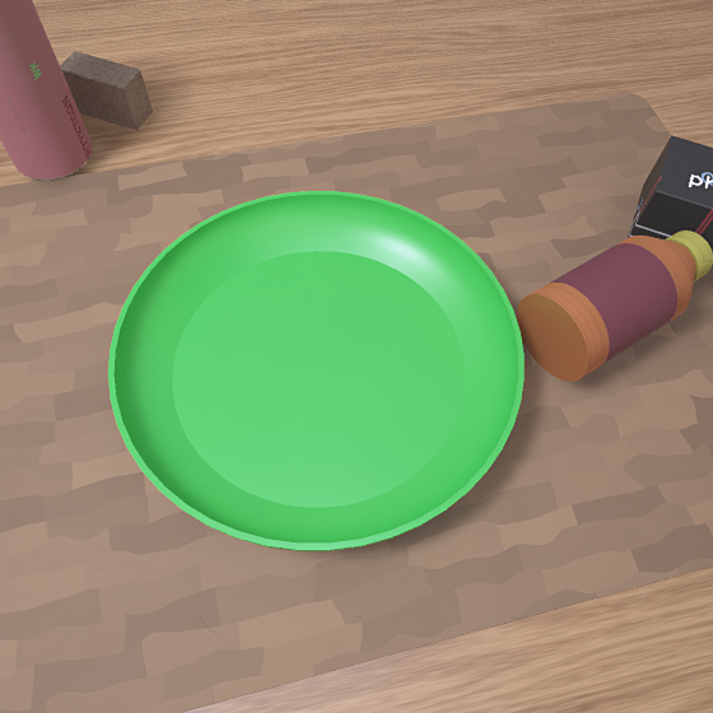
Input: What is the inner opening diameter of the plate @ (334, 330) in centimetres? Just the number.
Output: 21.3
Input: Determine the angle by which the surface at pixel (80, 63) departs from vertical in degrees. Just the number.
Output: 90
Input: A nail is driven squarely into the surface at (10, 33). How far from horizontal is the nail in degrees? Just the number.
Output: 0
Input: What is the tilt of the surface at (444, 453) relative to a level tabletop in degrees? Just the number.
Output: 26
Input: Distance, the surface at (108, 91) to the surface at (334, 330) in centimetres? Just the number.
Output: 24.0
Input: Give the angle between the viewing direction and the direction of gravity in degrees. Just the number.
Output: 30
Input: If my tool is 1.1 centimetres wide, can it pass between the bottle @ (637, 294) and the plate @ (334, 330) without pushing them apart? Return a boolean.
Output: False
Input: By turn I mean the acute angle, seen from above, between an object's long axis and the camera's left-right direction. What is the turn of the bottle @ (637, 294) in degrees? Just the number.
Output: 33
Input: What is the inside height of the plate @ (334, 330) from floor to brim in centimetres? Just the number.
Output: 2.5
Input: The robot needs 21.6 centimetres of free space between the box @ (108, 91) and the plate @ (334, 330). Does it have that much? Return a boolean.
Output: False
